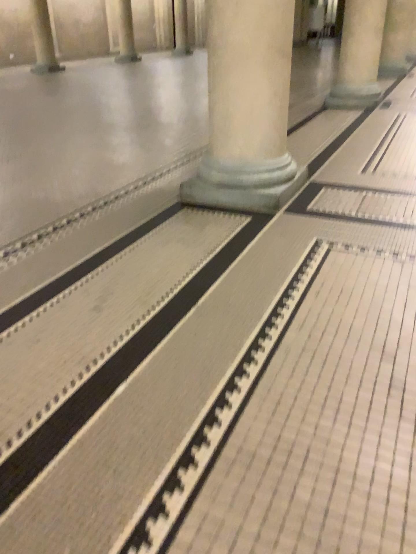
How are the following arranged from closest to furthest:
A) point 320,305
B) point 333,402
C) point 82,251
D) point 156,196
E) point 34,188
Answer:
1. point 333,402
2. point 320,305
3. point 82,251
4. point 156,196
5. point 34,188

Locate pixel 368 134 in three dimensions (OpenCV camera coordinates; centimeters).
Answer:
(169, -143, 482)

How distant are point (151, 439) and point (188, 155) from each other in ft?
10.7

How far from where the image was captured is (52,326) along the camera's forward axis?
6.10ft

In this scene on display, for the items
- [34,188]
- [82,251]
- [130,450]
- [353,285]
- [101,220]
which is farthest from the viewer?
[34,188]

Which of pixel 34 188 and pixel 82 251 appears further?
pixel 34 188

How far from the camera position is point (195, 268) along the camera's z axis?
231 centimetres

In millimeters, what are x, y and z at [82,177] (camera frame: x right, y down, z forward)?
(-1023, -768, 3781)

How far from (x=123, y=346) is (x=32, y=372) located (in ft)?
1.08

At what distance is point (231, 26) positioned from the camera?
2648 mm

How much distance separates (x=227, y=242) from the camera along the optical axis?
258 centimetres

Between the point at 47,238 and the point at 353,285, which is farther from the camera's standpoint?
the point at 47,238

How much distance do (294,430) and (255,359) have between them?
0.35 meters

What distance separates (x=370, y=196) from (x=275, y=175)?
71 cm

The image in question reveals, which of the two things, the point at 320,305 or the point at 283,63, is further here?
the point at 283,63

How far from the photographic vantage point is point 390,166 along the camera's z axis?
390cm

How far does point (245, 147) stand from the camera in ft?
9.77

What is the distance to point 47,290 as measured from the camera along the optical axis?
2131 mm

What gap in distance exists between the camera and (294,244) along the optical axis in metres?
2.53

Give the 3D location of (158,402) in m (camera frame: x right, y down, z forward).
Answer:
(-0.16, 0.42, 1.48)

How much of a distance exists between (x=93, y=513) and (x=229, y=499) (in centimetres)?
34

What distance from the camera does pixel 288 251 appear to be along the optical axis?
2.45 meters

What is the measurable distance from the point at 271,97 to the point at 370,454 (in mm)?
2234
